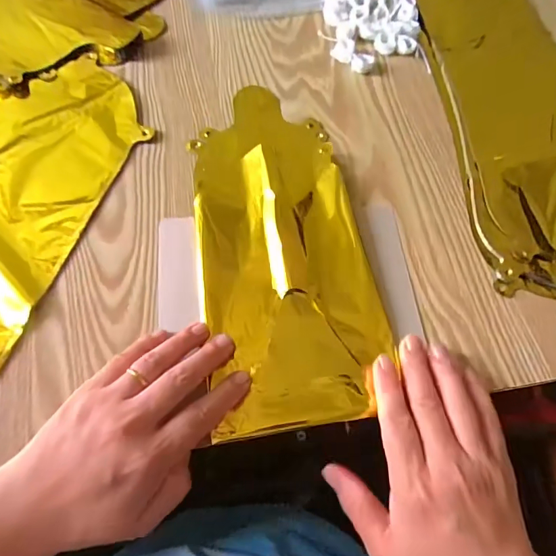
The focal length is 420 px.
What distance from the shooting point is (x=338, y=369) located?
29.9 cm

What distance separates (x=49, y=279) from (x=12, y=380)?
2.97 inches

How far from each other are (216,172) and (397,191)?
155 millimetres

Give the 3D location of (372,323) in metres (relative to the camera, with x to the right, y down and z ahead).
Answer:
(0.069, 0.034, 0.306)

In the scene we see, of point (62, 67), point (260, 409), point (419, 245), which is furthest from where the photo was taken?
point (62, 67)

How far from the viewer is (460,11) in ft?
1.590

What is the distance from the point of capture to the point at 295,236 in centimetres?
32.5

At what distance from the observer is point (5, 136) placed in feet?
1.202

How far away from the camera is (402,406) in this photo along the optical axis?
266 mm

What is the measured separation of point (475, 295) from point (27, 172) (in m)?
0.379

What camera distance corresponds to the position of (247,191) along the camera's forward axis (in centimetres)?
33.9

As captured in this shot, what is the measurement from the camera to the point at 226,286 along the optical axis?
12.36 inches

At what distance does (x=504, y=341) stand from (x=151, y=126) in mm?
344

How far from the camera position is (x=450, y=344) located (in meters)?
0.308

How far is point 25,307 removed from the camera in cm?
30.2

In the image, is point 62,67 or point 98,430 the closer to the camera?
point 98,430

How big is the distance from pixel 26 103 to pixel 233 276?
26.4 centimetres

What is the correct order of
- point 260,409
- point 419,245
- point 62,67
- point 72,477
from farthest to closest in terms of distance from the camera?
point 62,67, point 419,245, point 260,409, point 72,477

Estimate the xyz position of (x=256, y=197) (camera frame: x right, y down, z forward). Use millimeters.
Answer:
(-18, -65, 336)

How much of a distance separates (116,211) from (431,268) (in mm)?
260

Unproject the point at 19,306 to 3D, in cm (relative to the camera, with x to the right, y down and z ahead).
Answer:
(-18.5, 2.1, 29.9)

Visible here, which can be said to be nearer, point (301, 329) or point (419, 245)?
point (301, 329)
